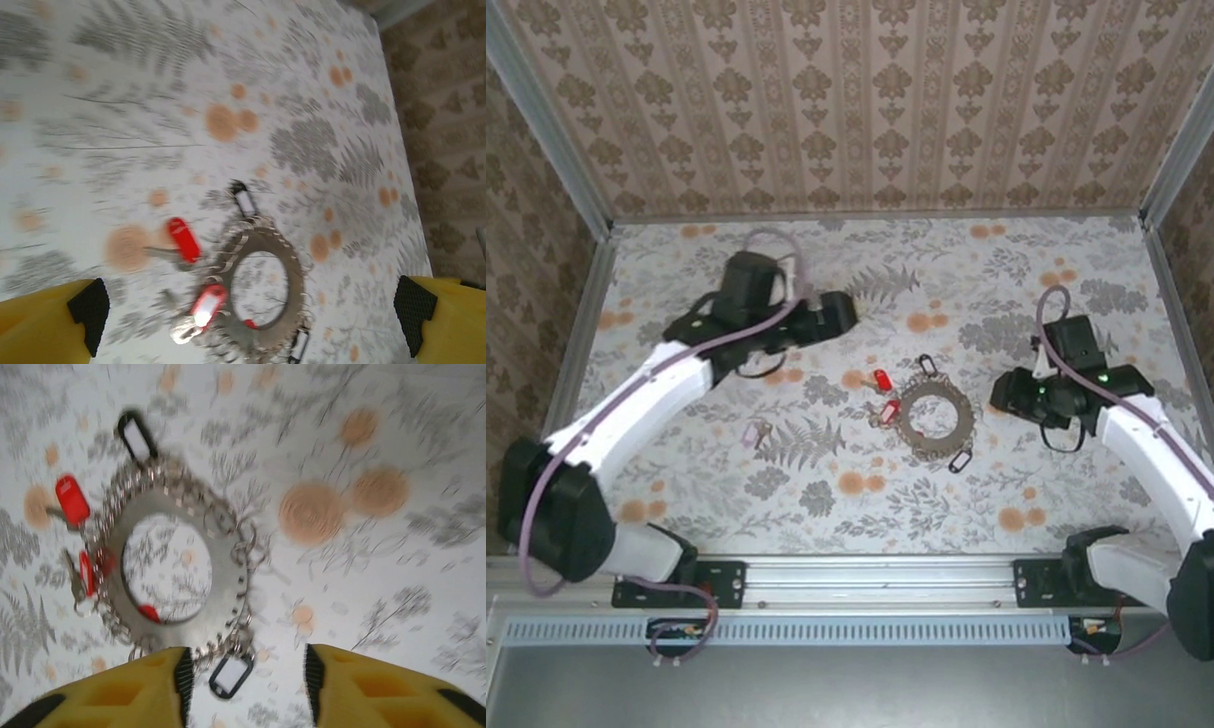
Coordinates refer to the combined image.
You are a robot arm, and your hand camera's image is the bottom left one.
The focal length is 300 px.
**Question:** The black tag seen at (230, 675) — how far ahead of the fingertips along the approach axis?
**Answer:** approximately 8.8 cm

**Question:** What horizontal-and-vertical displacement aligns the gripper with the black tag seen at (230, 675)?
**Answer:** left: 1.1 cm, then down: 10.7 cm

